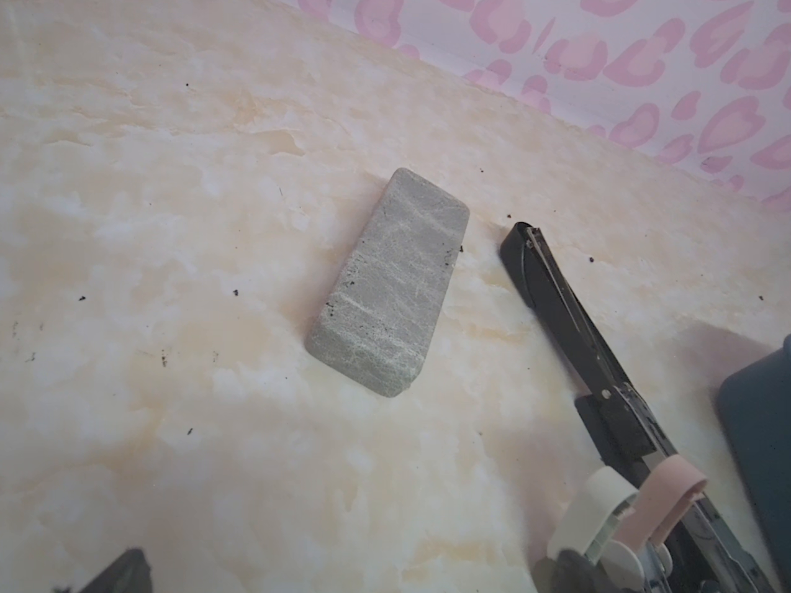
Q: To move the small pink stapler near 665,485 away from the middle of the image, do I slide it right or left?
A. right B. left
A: A
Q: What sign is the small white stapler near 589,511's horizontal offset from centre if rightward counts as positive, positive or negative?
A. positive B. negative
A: A
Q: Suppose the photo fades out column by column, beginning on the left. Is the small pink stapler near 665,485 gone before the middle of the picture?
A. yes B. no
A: B
